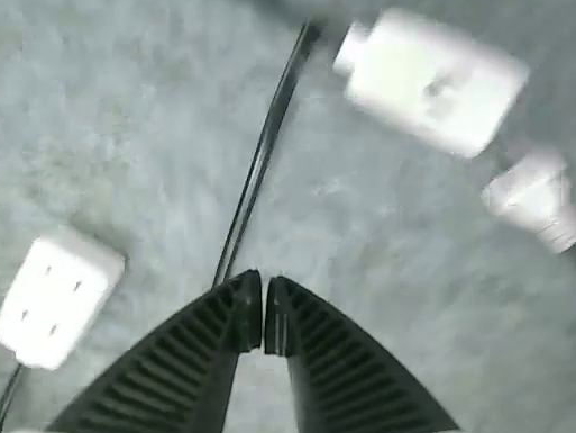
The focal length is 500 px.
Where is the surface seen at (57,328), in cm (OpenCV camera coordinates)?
(-8.6, 4.2, 19.5)

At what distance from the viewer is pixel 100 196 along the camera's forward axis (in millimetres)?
198

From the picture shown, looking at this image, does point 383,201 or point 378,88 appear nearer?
point 378,88

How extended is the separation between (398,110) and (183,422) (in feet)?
0.387

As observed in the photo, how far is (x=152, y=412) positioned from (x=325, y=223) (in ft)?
0.395

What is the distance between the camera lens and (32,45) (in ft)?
0.601

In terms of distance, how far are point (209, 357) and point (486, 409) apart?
17.0cm

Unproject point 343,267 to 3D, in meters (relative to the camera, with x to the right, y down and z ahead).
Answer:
(0.022, 0.020, 0.201)

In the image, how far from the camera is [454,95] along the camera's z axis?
0.160m

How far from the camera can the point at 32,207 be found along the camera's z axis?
0.662 feet

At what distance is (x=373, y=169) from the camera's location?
188mm

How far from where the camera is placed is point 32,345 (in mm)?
198

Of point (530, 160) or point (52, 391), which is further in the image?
point (52, 391)

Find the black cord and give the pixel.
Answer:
[258,162]

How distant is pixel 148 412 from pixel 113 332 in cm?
14.5

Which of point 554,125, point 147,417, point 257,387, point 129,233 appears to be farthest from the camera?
point 257,387

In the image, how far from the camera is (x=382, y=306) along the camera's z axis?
20.6cm

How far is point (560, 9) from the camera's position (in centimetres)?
16.8
